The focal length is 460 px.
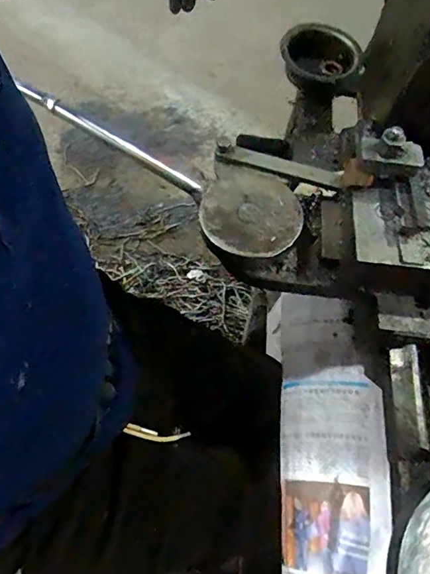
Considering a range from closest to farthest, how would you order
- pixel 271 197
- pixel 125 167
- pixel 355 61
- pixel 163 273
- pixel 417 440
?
pixel 417 440 → pixel 271 197 → pixel 355 61 → pixel 163 273 → pixel 125 167

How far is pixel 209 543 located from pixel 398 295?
0.323m

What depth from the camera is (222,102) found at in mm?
1672

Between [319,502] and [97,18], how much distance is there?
1871 millimetres

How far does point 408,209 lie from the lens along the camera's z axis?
1.313ft

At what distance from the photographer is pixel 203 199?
454 mm

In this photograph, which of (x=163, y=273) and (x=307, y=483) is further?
(x=163, y=273)

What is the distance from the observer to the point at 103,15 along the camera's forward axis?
177.4cm

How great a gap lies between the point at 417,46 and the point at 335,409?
15.82 inches

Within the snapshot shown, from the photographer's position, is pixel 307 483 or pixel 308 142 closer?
pixel 307 483

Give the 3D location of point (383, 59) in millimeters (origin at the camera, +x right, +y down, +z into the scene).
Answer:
(209, -282, 569)

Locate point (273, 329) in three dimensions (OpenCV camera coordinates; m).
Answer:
(0.098, 0.072, 0.774)

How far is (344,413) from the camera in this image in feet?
1.667

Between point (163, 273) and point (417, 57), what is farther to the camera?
point (163, 273)

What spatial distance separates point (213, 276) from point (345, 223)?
0.948 meters

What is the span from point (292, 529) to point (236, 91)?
56.37 inches

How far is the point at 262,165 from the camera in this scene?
47.2cm

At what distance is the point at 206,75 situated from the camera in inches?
68.21

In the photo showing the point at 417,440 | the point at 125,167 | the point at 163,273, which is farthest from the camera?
the point at 125,167

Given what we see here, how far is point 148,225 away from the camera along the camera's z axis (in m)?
1.472

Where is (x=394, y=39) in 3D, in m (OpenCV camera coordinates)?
(0.209, -0.289, 0.536)

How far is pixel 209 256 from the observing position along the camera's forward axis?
144.4 cm

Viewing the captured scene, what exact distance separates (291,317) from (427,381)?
7.31 inches
